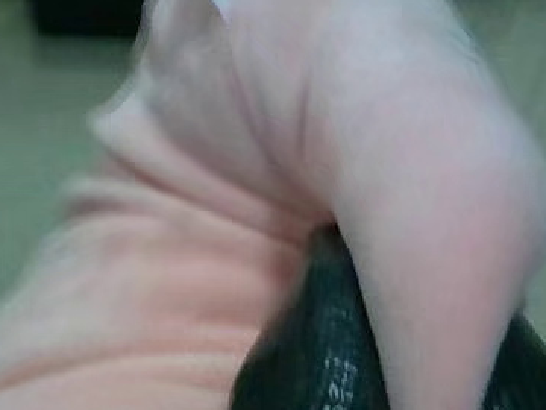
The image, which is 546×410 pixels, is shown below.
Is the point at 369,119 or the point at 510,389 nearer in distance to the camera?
the point at 510,389

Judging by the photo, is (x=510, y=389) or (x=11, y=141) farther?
(x=11, y=141)

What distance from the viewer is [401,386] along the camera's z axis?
0.060 m

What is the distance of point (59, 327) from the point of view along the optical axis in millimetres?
117

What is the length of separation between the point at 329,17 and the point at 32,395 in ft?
0.268

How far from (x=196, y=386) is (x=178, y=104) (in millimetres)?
59

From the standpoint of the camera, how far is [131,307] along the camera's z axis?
11.6cm

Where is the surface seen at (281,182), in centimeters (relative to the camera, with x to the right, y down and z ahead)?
(0.2, -0.4, 11.1)

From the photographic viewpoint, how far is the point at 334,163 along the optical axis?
0.086 metres

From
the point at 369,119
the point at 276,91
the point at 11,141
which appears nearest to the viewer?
the point at 369,119

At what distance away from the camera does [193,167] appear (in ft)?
0.421

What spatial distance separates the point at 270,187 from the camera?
114mm

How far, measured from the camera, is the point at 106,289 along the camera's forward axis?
4.76 inches

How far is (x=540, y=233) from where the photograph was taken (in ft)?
0.216

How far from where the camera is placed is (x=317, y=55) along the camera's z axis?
10.1cm

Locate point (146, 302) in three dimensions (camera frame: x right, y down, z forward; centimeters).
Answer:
(-2.3, 1.8, 11.7)

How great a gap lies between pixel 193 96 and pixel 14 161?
0.785 meters

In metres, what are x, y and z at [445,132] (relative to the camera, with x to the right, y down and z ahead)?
(0.019, -0.008, 0.068)

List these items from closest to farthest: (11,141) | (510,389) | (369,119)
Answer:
1. (510,389)
2. (369,119)
3. (11,141)

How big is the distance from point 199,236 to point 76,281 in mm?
26

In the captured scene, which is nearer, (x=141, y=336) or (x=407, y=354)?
(x=407, y=354)

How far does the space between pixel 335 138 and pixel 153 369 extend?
5.0cm
